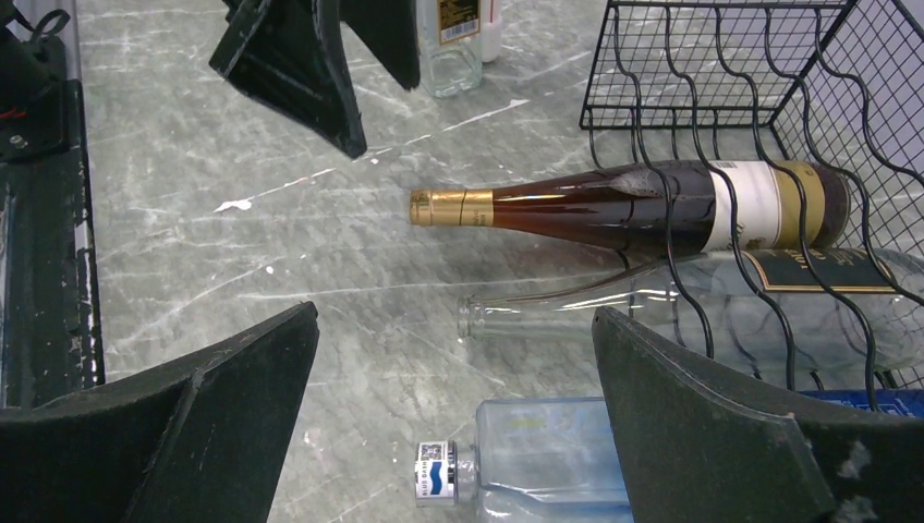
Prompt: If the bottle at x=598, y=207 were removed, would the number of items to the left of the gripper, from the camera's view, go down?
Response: no

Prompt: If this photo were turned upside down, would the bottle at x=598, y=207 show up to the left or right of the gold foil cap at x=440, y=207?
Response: left

